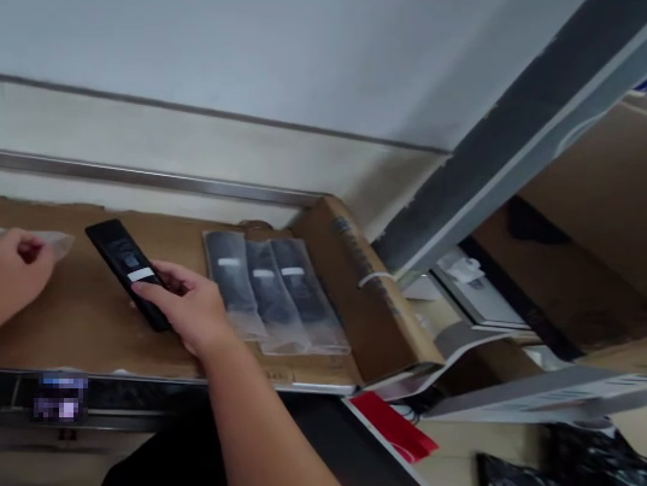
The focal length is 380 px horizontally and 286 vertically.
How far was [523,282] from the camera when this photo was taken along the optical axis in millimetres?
636

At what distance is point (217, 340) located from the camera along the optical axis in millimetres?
327

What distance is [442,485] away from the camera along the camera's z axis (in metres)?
1.17

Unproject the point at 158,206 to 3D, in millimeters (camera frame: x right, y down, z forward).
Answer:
(-232, -81, 546)

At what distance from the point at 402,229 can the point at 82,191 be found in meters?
0.41

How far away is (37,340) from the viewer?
292mm

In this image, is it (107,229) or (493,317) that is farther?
(493,317)

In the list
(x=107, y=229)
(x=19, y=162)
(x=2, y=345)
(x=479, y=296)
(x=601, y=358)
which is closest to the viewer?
(x=2, y=345)

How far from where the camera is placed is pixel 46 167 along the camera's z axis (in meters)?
0.42

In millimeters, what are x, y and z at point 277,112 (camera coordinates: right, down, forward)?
(-57, -203, 495)

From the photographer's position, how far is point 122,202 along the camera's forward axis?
506 mm

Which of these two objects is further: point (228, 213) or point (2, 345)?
point (228, 213)

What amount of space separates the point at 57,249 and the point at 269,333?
26.4cm

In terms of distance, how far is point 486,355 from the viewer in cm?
138.5

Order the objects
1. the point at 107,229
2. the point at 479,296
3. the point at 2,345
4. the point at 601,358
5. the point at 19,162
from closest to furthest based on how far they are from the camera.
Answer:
the point at 2,345, the point at 107,229, the point at 19,162, the point at 601,358, the point at 479,296

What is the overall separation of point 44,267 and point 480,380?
1401 millimetres

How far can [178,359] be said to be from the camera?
350 millimetres

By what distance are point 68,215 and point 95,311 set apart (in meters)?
0.23

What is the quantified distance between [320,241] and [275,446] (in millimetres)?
354

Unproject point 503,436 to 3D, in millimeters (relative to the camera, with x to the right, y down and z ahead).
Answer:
(536, 819, 1470)

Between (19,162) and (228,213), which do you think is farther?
(228,213)

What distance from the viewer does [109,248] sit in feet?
1.15

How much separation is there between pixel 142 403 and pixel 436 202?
21.64 inches
